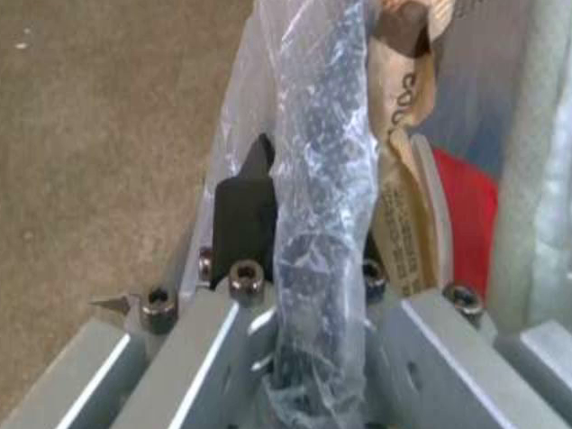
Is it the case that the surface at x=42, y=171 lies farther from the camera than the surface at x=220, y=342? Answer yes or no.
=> Yes
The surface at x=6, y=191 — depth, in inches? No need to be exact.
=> 17
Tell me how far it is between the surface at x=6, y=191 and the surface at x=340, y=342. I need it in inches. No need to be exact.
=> 18
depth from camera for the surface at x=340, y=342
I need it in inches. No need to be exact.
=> 4
